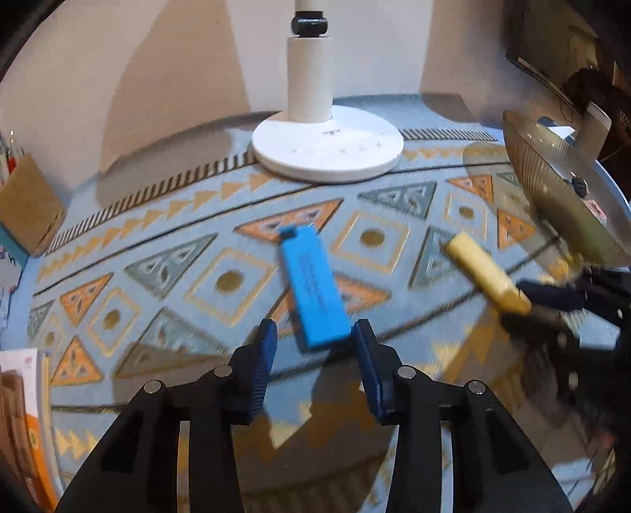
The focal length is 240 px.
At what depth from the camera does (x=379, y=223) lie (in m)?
0.171

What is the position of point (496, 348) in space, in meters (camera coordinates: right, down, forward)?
(0.117, 0.054, 0.114)

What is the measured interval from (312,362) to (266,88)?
31.0cm

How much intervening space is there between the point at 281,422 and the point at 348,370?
44 millimetres

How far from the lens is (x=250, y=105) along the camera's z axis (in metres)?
0.260

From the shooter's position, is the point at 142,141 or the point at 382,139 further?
the point at 142,141

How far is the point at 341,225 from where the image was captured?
170mm

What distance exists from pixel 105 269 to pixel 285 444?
193 millimetres

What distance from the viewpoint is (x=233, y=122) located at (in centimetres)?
26.5

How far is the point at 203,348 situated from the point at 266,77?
30.3 centimetres

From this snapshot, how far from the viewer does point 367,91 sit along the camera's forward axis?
285 millimetres

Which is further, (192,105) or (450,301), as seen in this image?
(192,105)

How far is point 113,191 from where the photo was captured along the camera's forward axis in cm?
21.4

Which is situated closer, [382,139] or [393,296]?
[393,296]

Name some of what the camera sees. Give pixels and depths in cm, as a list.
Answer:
- blue flat stick (314, 286): 13.0 cm
- yellow stick (487, 274): 13.2 cm

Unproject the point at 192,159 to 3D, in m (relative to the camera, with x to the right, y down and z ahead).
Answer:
(-0.135, -0.116, 0.230)

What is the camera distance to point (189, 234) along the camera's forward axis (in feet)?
0.555

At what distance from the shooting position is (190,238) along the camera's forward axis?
167mm
